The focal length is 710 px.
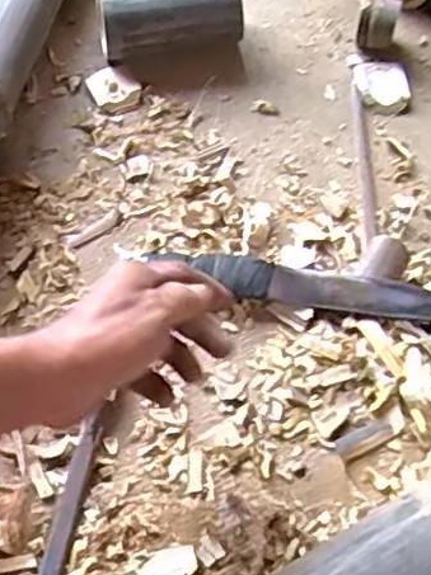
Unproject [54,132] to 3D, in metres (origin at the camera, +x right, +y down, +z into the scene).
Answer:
(-0.156, -0.149, 0.667)

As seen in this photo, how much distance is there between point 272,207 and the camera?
0.648 meters

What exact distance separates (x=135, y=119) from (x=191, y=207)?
11.5 cm

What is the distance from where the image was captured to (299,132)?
26.94 inches

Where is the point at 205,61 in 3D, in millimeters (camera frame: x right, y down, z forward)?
(-10, -226, 688)

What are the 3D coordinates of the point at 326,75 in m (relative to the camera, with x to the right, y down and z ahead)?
(0.115, -0.220, 0.719)

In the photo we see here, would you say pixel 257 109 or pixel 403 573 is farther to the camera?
pixel 257 109

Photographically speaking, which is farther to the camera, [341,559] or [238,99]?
[238,99]

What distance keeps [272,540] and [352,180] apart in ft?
1.055

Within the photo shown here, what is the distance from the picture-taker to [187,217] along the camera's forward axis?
2.074 feet

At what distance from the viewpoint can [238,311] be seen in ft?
1.979

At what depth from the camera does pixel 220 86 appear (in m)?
0.695

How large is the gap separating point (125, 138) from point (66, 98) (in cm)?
8.0

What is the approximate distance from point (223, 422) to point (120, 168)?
25.1 centimetres

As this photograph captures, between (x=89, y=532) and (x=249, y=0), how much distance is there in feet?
1.830

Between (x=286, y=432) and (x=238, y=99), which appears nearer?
(x=286, y=432)

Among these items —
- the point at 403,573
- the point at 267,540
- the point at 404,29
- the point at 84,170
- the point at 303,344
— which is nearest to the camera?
the point at 403,573

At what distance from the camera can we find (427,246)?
25.10 inches

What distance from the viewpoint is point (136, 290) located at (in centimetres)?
42.1

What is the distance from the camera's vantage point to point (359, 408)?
0.571 m

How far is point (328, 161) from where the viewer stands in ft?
2.208

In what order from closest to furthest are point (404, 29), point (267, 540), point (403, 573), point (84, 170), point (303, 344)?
point (403, 573), point (267, 540), point (303, 344), point (84, 170), point (404, 29)

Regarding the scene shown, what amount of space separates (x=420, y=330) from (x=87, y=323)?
305 mm
